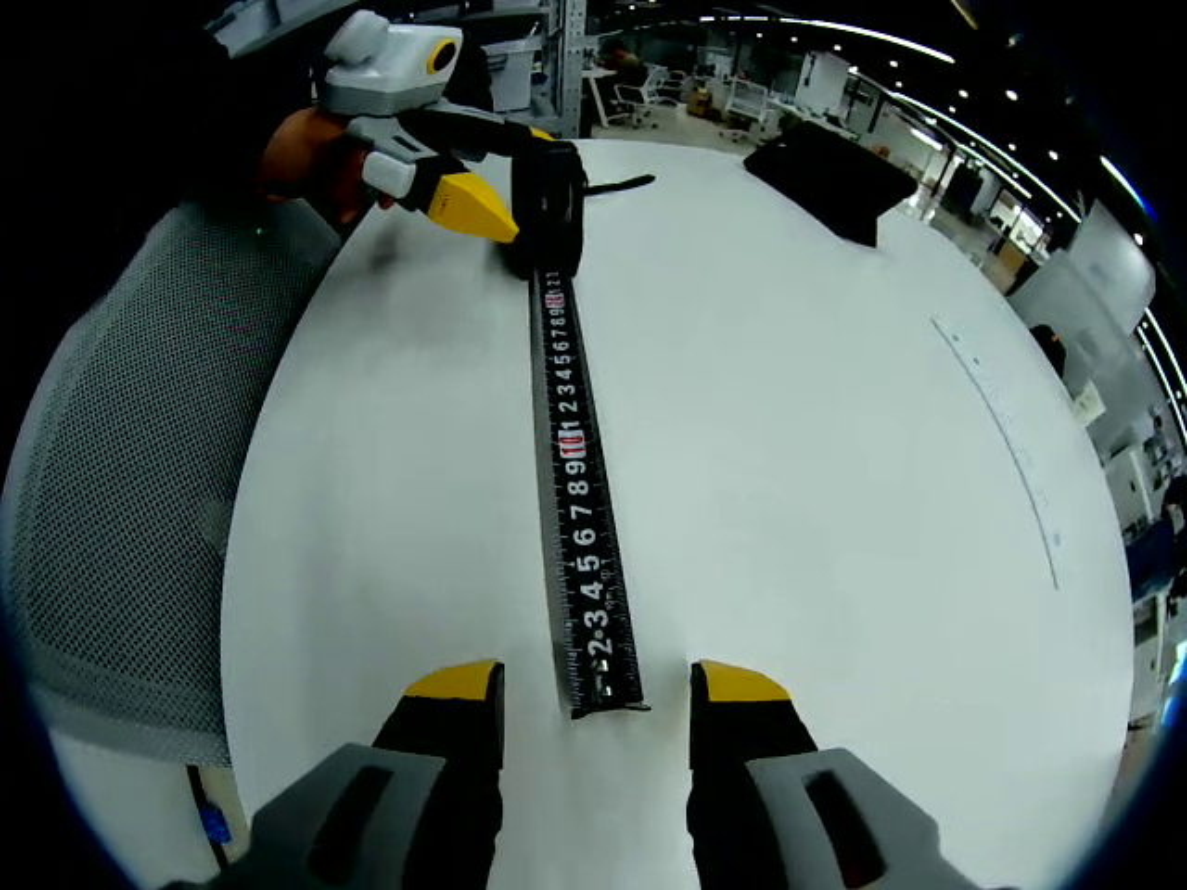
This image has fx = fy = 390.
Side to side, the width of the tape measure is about 2.5 cm.
